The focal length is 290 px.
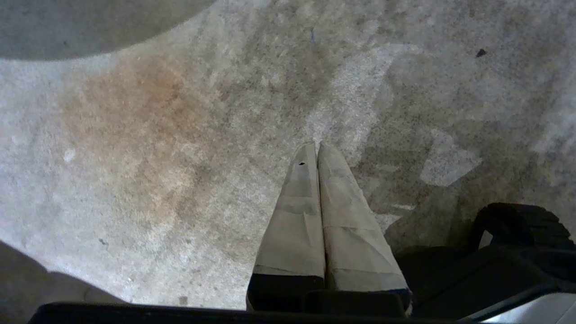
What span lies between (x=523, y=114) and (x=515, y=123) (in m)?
0.02

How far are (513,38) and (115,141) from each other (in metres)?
0.64

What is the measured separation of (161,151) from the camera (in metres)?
0.49

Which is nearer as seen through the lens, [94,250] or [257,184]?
[257,184]

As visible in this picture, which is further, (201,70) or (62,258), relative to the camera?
(62,258)

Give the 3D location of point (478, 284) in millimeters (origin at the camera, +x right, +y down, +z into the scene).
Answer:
(197, 119, 294)

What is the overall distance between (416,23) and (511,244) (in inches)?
13.39

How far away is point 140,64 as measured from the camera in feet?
1.49

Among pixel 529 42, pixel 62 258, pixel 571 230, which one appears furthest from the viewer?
pixel 62 258

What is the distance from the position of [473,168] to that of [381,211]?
0.16 meters

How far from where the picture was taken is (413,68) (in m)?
0.43

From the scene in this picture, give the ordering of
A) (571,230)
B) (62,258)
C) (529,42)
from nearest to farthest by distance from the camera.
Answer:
(529,42) → (571,230) → (62,258)

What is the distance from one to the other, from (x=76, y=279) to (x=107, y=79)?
40.2 cm

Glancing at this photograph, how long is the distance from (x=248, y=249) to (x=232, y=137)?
20.8cm

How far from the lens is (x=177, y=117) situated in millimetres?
473

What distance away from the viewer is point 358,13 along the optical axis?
41.8cm

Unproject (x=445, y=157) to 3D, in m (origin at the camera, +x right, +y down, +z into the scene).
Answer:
(0.260, -0.017, 0.471)

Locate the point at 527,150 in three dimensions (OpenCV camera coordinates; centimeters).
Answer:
(38.8, -2.8, 46.1)

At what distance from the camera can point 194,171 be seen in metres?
0.50

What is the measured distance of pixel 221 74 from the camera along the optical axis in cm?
45.1

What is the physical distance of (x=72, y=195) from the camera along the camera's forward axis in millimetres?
523

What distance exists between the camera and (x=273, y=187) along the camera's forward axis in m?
0.50
